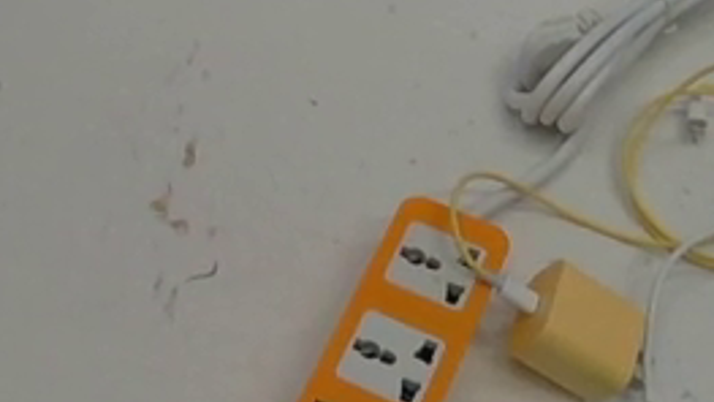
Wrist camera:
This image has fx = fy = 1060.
Operator: If the hand sits mid-frame, which side of it, left or right, has less room to spare because of the yellow plug near (x=582, y=338)?
Robot: right
Operator: If you covered the half of the photo that does show the yellow plug near (x=582, y=338), which half would stay visible, left or right?
Robot: left
